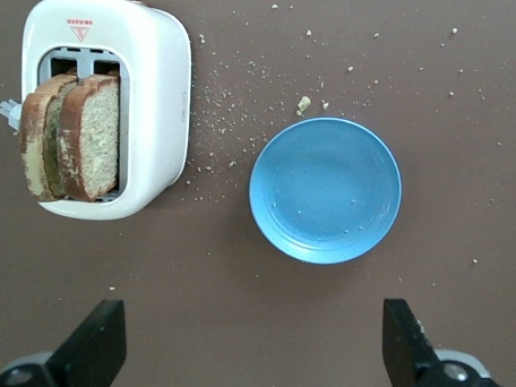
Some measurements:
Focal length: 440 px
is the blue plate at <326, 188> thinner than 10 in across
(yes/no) yes
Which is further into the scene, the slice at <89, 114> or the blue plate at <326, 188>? blue plate
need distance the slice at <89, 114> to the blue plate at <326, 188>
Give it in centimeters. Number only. 32.4
